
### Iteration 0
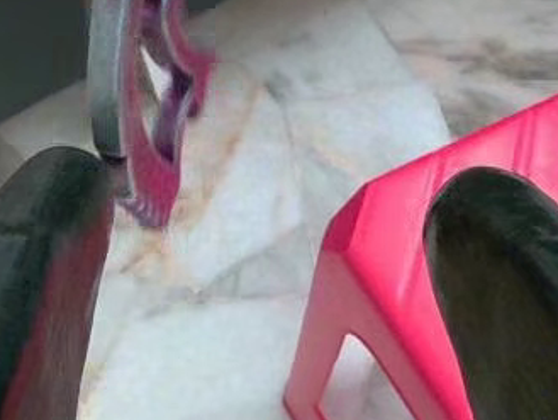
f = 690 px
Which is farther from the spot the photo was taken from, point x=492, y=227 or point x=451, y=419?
Point x=451, y=419

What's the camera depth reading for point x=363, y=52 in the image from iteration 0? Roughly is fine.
1.11 m


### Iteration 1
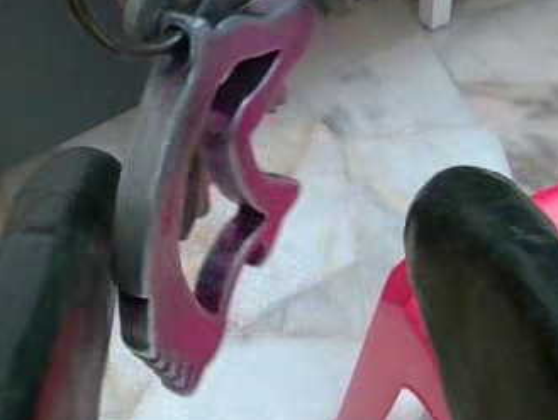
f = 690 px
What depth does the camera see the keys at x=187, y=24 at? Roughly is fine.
0.09 m

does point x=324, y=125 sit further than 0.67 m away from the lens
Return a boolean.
True

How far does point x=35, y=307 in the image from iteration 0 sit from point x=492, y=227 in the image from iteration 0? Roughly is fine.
0.05 m


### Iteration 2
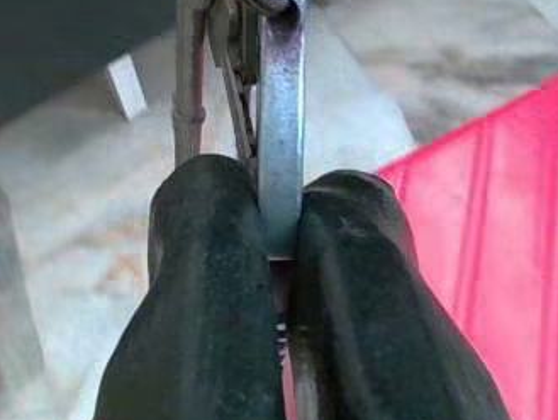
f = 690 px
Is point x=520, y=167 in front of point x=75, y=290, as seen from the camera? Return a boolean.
True

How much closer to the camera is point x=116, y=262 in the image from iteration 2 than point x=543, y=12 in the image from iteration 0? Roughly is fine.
0.16 m

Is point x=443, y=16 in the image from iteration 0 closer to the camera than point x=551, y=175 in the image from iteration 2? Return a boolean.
False


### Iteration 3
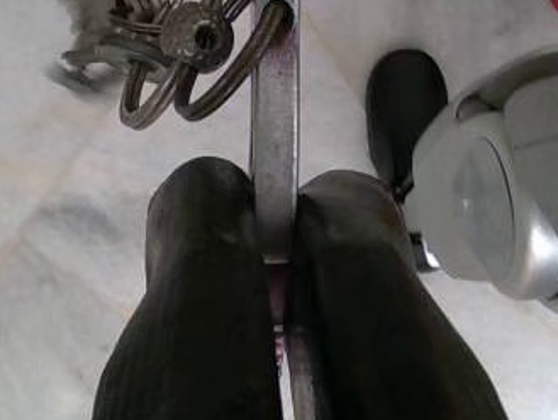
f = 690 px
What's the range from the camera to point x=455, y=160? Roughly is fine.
0.33 m


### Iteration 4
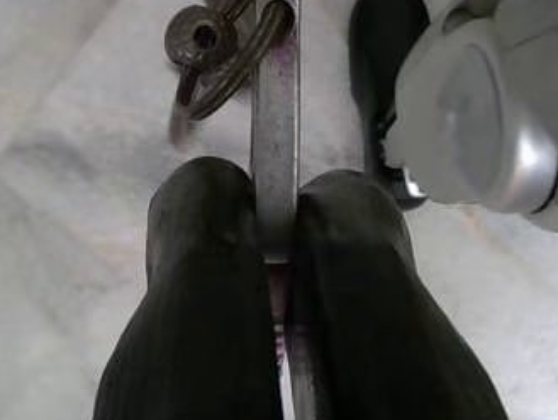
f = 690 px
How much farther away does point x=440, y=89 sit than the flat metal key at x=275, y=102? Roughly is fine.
0.22 m

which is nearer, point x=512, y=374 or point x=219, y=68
Point x=219, y=68

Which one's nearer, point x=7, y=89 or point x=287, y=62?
Point x=287, y=62

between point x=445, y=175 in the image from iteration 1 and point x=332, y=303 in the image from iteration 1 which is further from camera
Point x=332, y=303 in the image from iteration 1

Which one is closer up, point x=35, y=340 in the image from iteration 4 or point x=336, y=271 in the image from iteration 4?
Point x=336, y=271 in the image from iteration 4

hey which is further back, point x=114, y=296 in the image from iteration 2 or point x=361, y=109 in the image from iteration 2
Point x=361, y=109 in the image from iteration 2

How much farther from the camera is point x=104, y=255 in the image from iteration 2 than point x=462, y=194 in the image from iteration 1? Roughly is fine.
0.87 m

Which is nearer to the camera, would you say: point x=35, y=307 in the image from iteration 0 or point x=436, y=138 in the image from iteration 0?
Point x=35, y=307 in the image from iteration 0

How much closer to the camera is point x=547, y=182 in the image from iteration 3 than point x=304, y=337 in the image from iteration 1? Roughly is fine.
0.65 m

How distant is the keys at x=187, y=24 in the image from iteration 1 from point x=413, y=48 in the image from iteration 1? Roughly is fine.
1.12 m

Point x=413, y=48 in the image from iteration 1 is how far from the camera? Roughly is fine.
1.16 m

